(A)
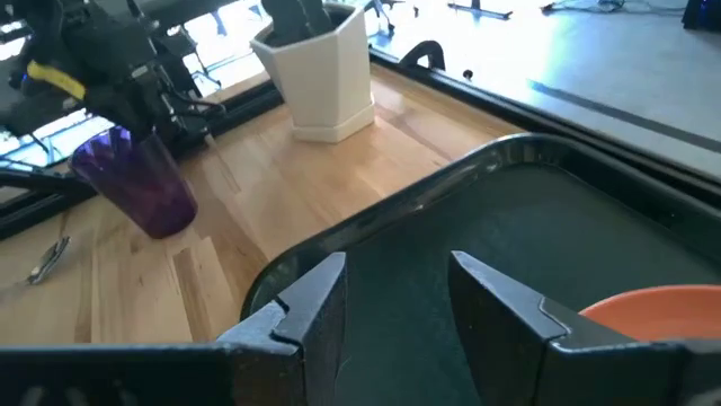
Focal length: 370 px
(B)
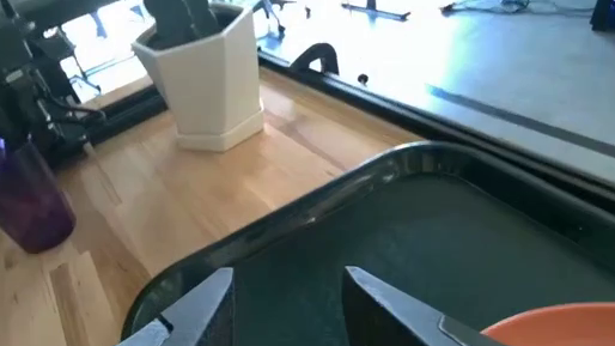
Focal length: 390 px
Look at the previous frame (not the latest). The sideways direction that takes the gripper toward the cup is left.
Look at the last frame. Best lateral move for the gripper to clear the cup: right.
